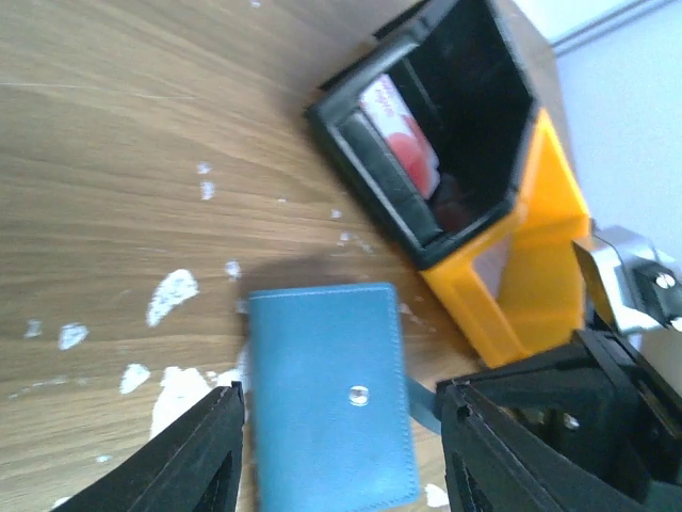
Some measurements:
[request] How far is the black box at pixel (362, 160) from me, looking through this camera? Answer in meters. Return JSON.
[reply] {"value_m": 0.229}
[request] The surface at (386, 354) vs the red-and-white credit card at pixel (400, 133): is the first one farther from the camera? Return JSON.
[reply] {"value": false}
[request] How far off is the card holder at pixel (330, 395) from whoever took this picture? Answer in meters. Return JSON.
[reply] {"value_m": 0.188}
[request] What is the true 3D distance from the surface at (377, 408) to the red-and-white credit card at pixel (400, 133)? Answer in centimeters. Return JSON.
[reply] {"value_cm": 18.4}
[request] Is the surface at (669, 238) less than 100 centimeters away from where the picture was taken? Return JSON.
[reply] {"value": true}
